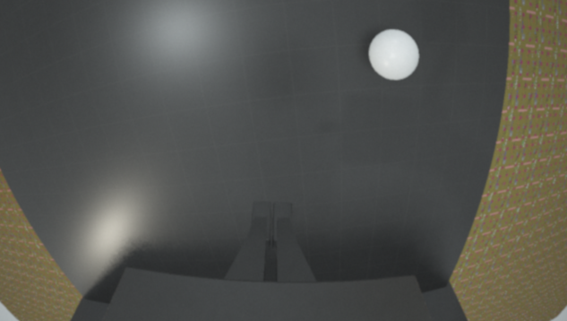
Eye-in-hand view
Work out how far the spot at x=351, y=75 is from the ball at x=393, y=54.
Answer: The estimated distance from the ball at x=393, y=54 to the spot at x=351, y=75 is 5.6 centimeters.
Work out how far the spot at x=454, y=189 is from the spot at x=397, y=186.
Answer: The estimated distance from the spot at x=397, y=186 to the spot at x=454, y=189 is 8.9 centimeters.
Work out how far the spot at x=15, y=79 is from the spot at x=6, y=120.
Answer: The estimated distance from the spot at x=6, y=120 to the spot at x=15, y=79 is 7.5 centimeters.
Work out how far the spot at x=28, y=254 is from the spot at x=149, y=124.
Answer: The estimated distance from the spot at x=149, y=124 to the spot at x=28, y=254 is 239.8 centimeters.
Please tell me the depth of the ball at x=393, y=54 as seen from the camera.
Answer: Measured from the camera, the ball at x=393, y=54 is 20.1 centimeters away.
